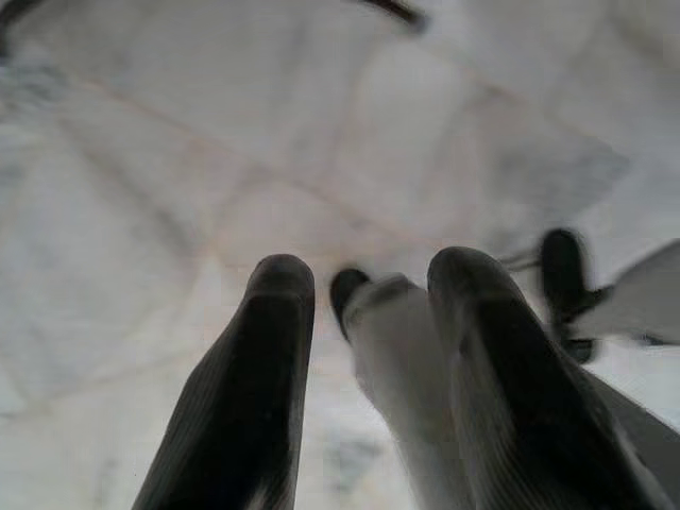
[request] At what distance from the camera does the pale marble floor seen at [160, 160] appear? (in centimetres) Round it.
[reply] I'd estimate 64 centimetres.
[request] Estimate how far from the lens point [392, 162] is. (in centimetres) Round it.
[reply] About 64 centimetres.
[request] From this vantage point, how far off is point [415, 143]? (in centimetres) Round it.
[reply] About 64 centimetres from the camera.
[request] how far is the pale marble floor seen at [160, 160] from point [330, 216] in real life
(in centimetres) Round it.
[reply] 26 centimetres or so.
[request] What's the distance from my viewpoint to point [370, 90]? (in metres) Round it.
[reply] Close to 0.63 metres.
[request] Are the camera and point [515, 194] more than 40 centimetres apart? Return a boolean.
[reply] True
